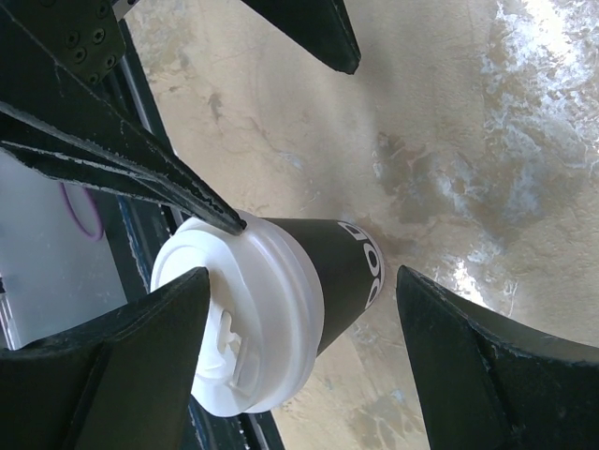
Measured from the fingertips, the white lid is 3 centimetres away.
